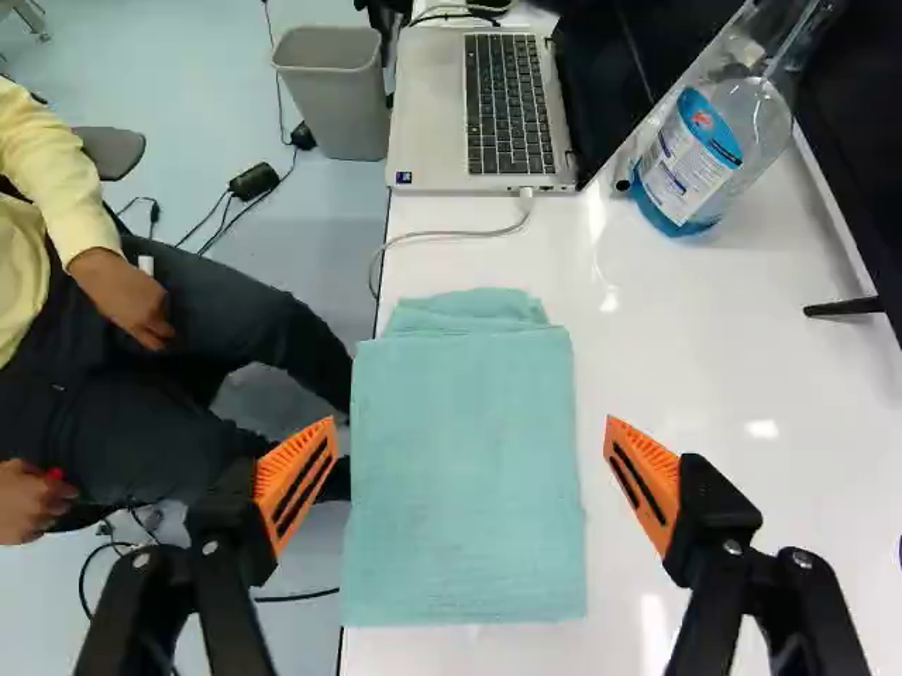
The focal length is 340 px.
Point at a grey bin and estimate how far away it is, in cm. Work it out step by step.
Position in the image: (334, 89)
Edge pixels: (291, 93), (384, 93)
Span in pixels = 384 - 291 = 93 px
Real span: about 32.8 cm
Depth = focal length * real span / span in pixels = 340 * 32.8 / 93 = 119.9 cm
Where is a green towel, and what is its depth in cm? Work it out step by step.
Position in the image: (467, 507)
Edge pixels: (457, 292), (464, 623)
Span in pixels = sqrt((464 - 457)^2 + (623 - 292)^2) = 331 px
Real span: about 27.4 cm
Depth = focal length * real span / span in pixels = 340 * 27.4 / 331 = 28.1 cm
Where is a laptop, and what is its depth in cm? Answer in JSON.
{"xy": [486, 113], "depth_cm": 42.7}
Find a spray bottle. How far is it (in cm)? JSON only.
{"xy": [712, 147], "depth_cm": 29.1}
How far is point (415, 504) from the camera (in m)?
0.267
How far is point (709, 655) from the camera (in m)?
0.077
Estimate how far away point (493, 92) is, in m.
0.443
